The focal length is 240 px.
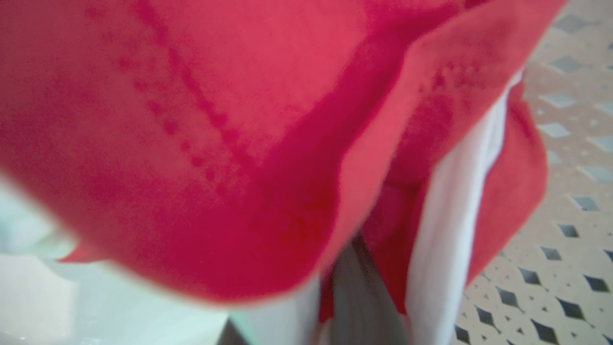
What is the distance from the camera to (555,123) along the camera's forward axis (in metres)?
0.180

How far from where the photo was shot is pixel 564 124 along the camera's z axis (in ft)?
0.592
